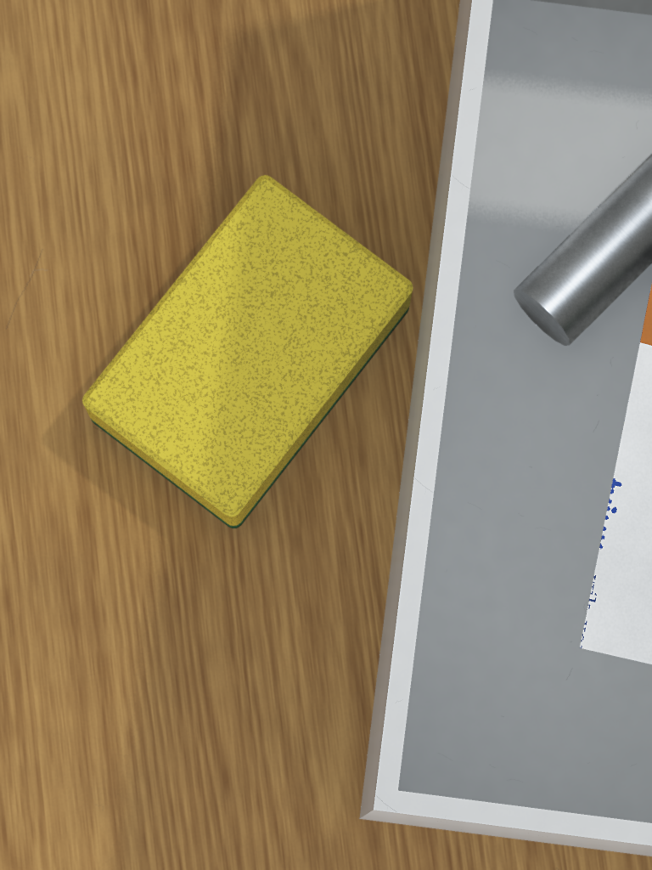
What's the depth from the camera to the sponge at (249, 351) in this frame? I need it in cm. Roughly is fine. Approx. 79 cm
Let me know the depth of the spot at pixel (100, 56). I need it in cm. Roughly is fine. Approx. 84 cm
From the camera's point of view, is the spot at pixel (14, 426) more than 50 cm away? Yes
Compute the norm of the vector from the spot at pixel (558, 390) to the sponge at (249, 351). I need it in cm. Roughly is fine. Approx. 11 cm
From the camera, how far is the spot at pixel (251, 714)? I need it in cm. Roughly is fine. Approx. 80 cm
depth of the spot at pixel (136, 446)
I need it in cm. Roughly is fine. Approx. 79 cm
